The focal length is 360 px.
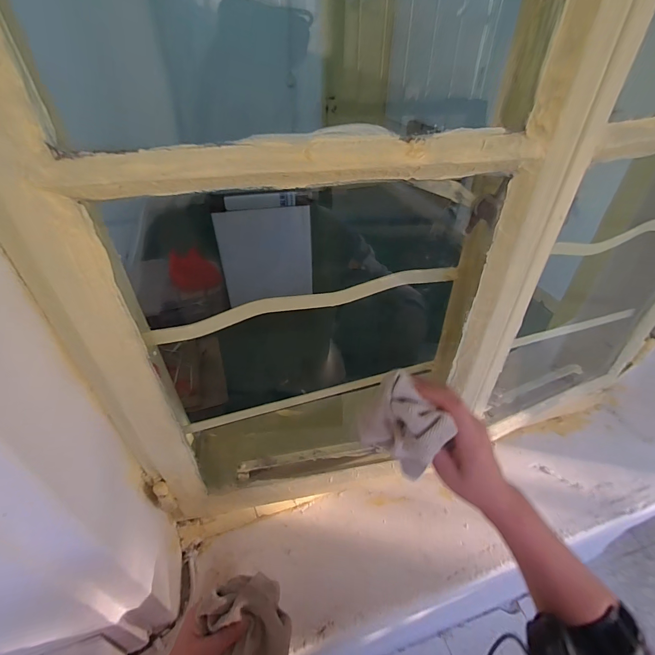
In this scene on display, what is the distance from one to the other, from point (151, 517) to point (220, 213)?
237.8 cm

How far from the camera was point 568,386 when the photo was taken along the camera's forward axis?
2.190ft

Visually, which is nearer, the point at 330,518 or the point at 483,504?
the point at 483,504

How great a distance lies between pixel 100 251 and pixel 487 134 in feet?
1.012

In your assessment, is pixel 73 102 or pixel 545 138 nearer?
pixel 545 138

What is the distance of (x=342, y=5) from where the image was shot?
1.840 meters

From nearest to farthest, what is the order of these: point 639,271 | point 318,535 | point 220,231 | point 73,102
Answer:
point 318,535 < point 639,271 < point 73,102 < point 220,231

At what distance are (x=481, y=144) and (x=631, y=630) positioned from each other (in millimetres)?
435

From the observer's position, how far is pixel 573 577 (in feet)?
1.085

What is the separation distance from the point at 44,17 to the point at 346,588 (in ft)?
6.375

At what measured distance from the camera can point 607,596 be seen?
32.9 centimetres

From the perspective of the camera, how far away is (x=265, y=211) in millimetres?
2487

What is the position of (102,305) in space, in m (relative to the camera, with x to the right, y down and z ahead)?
(-0.186, -0.018, 0.295)

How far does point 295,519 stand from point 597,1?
68.7 centimetres

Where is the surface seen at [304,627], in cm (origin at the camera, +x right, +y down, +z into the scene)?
(-3.2, 41.7, 49.4)

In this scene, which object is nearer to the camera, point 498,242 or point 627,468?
point 498,242

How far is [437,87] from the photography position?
2217mm

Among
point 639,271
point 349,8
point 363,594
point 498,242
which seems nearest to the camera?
point 498,242

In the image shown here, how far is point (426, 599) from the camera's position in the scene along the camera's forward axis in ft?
1.723

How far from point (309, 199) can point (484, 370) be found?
227.5 cm

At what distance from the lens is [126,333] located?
319mm

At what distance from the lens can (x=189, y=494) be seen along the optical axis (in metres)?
0.483

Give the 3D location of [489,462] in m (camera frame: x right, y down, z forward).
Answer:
(0.151, 0.126, 0.334)
